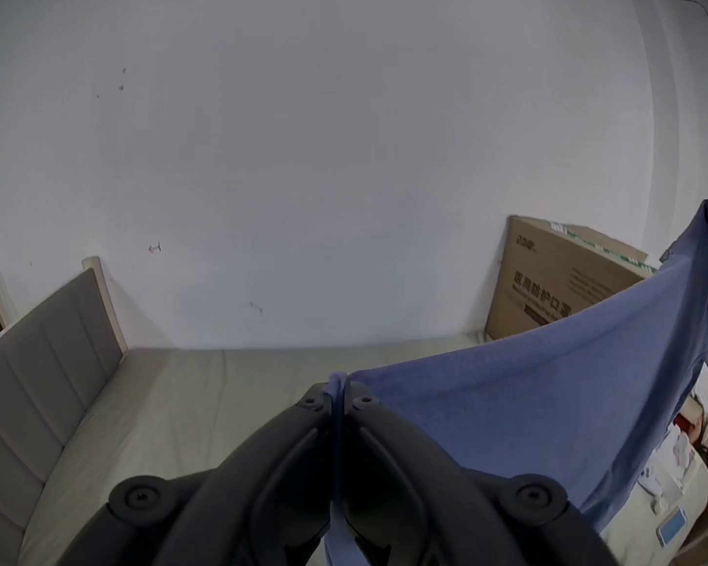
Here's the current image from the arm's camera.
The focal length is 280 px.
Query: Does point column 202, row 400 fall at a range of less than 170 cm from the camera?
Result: yes
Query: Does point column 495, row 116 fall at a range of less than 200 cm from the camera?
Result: yes
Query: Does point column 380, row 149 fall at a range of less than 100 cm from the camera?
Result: yes
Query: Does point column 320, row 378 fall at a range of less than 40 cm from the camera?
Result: no
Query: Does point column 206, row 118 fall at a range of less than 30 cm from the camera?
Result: no
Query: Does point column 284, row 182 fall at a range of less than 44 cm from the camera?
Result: no
